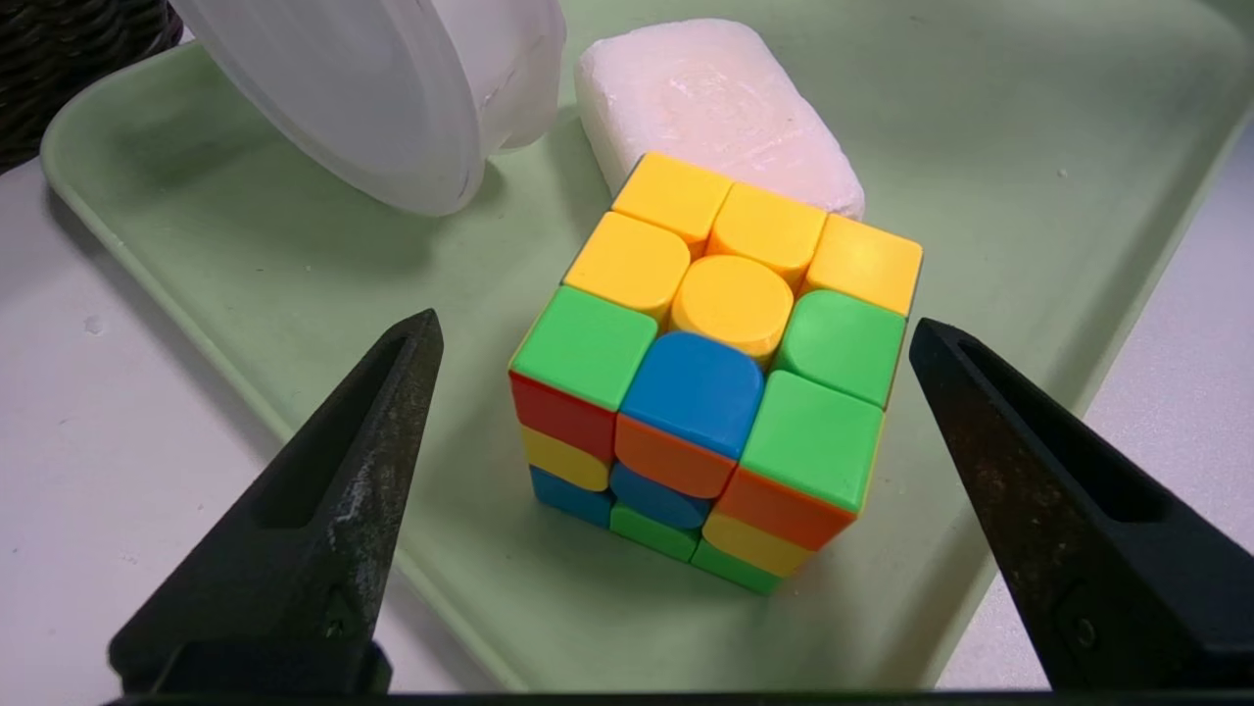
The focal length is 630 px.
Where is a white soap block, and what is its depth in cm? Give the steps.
Position in the image: (686, 91)
Edges: (576, 94), (823, 123)
Size in the image = √((823 - 576)² + (123 - 94)²) = 249 px
Real size ≈ 7.1 cm
Distance from the camera = focal length · real size / size in the image = 630 · 7.1 / 249 = 18.0 cm
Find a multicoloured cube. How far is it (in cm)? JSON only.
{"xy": [702, 366], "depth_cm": 9.6}
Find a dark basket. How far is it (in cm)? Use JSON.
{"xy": [72, 40], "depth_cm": 17.7}
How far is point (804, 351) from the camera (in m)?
0.099
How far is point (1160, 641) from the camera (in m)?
0.064
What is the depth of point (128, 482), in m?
0.142
